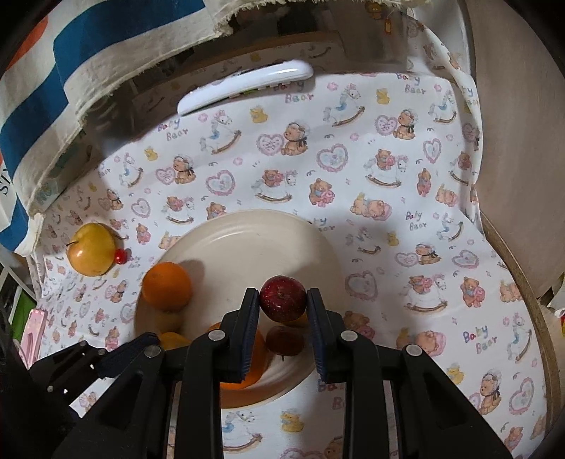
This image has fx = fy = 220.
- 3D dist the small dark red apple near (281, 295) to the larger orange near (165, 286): 11.8 cm.
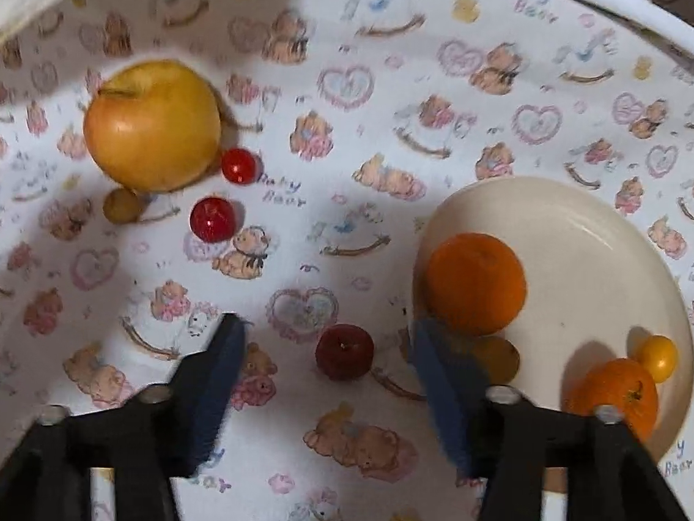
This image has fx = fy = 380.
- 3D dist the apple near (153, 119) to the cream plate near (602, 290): 28.9 cm.
